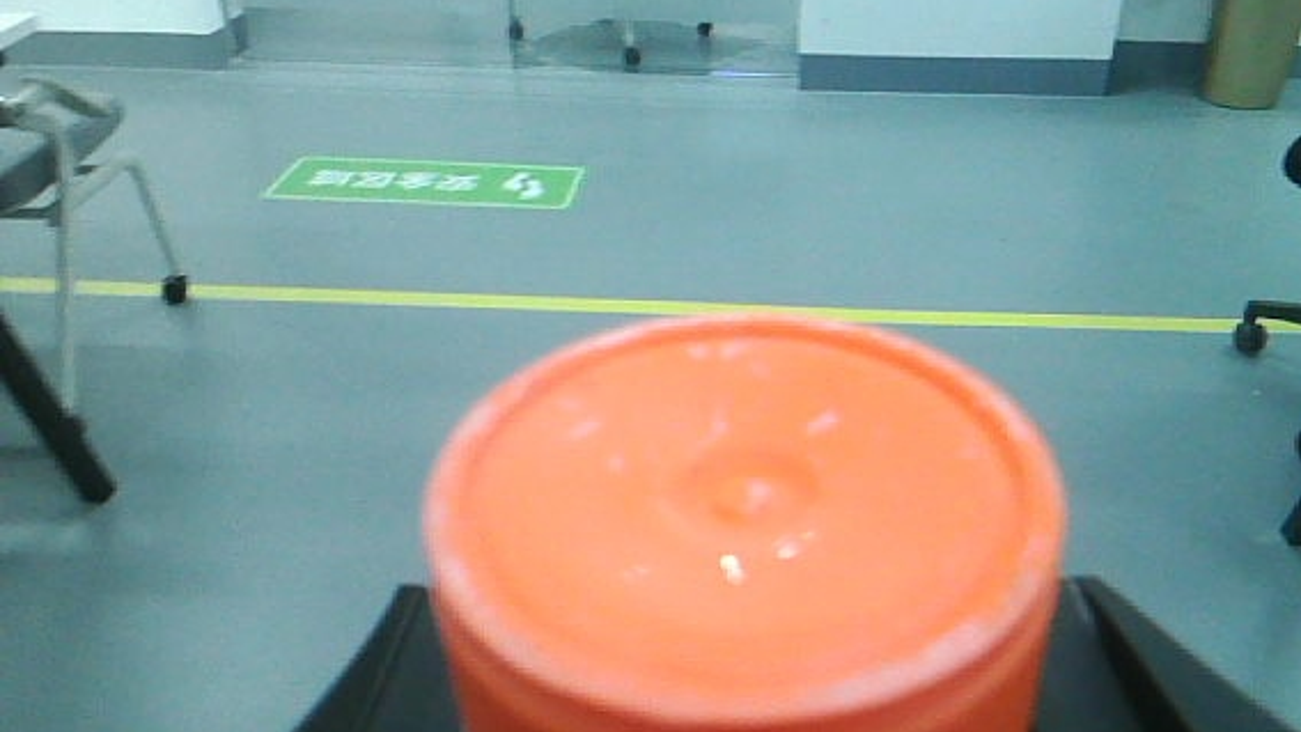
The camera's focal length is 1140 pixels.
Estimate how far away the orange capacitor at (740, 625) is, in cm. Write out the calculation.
Physical size ≈ 4.1 cm
Endpoints: (439, 625), (1049, 625)
Apparent size = 1049 - 439 = 610 px
Depth = focal length * physical size / apparent size = 1140 * 4.1 / 610 = 7.7 cm
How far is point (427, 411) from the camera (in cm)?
201.3
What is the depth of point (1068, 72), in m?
3.548
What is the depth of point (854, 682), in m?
0.068
